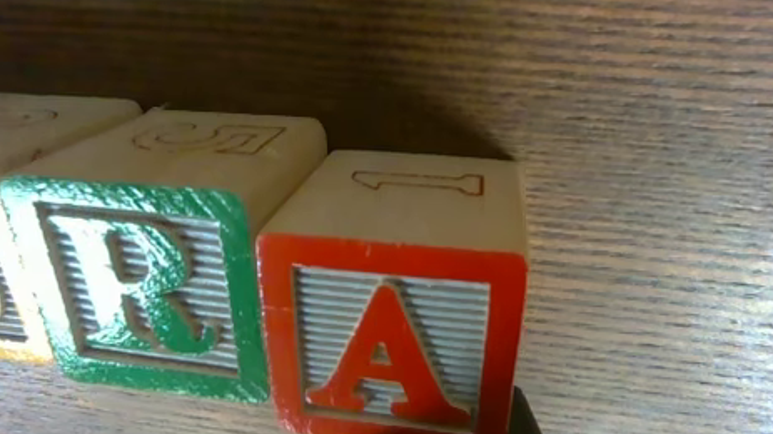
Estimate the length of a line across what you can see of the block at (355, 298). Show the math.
Actual span ~ 2.9 cm
Edges: (260, 291), (522, 311)
Span in the image = sqrt((522 - 260)**2 + (311 - 291)**2) = 263 px
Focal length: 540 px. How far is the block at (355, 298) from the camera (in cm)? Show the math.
Distance = focal length * actual span / span in the image = 540 * 2.9 / 263 = 6.0 cm
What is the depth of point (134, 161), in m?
0.065
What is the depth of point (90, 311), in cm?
6.7
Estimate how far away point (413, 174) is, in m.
0.076
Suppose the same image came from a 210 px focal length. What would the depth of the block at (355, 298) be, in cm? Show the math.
Distance = focal length * actual span / span in the image = 210 * 2.9 / 263 = 2.3 cm
